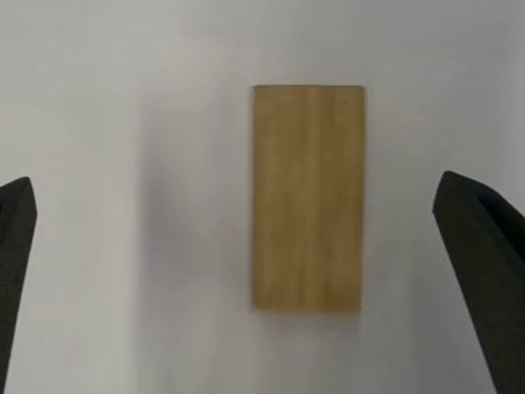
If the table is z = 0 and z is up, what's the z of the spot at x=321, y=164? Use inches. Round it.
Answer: It's 1 inch up.
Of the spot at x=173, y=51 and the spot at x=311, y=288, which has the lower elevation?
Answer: The spot at x=173, y=51 is lower.
